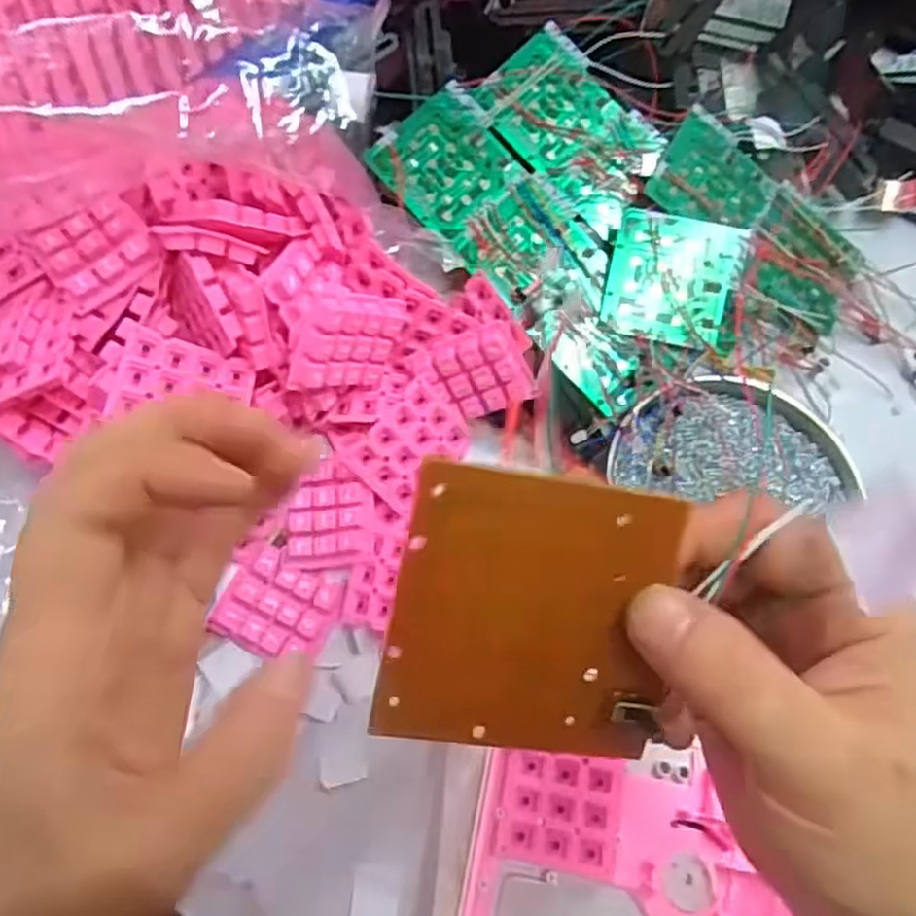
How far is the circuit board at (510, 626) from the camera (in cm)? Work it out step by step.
Endpoints: (384, 648), (663, 691)
Physical size ~ 7.0 cm
Apparent size = sqrt((663 - 384)**2 + (691 - 648)**2) = 282 px
Focal length ~ 730 px
Distance from the camera = focal length * physical size / apparent size = 730 * 7.0 / 282 = 18.1 cm
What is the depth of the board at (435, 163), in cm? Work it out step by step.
Endpoints: (389, 191), (481, 106)
Physical size ~ 7.2 cm
Apparent size = sqrt((481 - 389)**2 + (191 - 106)**2) = 125 px
Distance from the camera = focal length * physical size / apparent size = 730 * 7.2 / 125 = 42.0 cm
